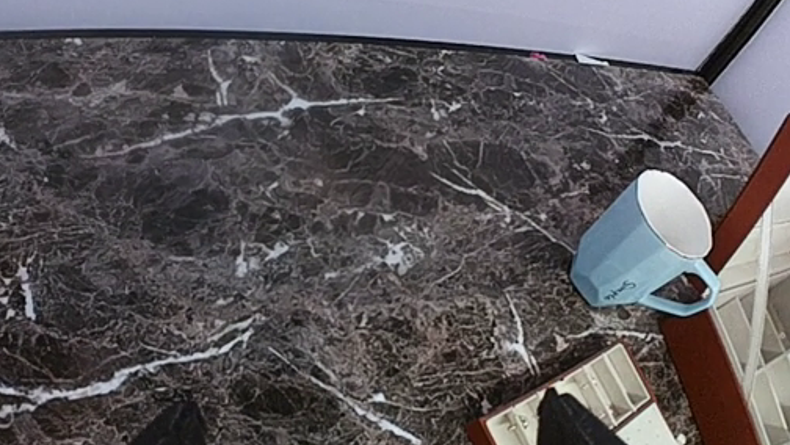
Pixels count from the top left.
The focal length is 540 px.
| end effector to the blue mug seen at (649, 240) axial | 224 millimeters |
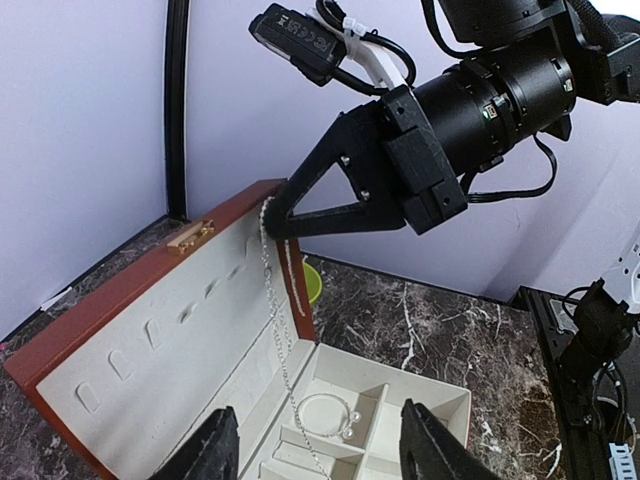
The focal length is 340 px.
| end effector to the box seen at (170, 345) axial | 79 millimeters |
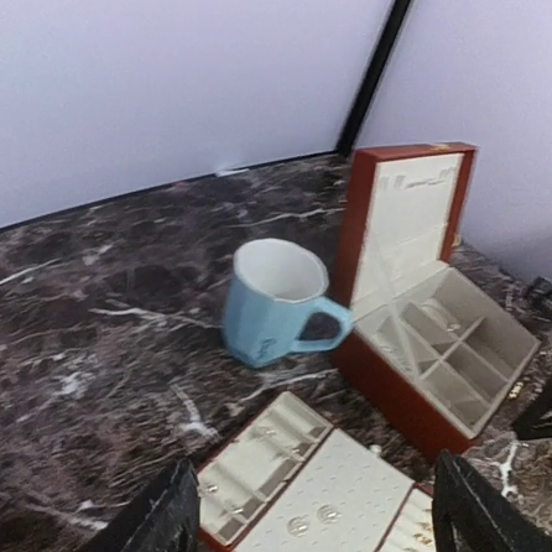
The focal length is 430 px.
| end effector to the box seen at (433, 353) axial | 311 millimeters |
